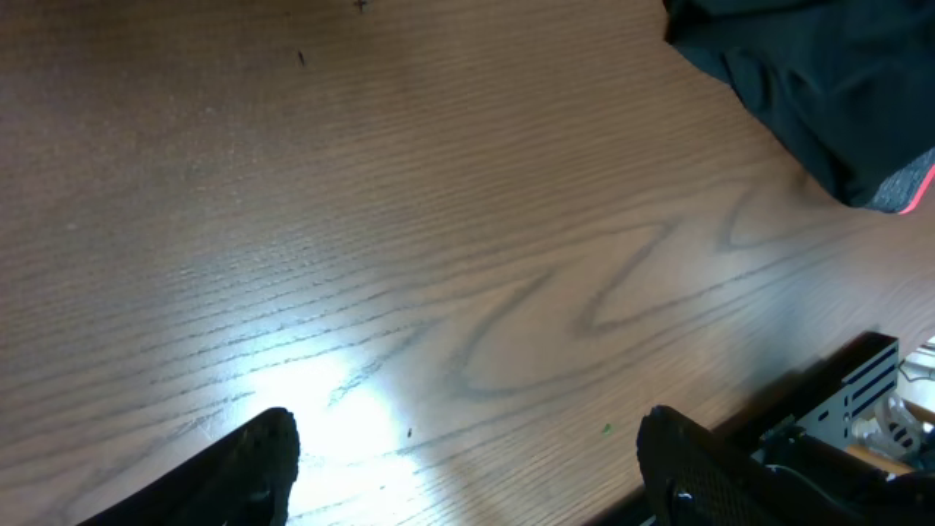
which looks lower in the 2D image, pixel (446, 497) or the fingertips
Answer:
Pixel (446, 497) is lower in the 2D image.
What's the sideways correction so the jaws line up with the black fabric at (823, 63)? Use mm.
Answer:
240 millimetres to the right to line up with the black fabric at (823, 63).
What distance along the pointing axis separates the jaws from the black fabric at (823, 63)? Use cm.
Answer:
27.8 centimetres ahead.
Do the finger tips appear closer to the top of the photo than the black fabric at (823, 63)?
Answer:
No.
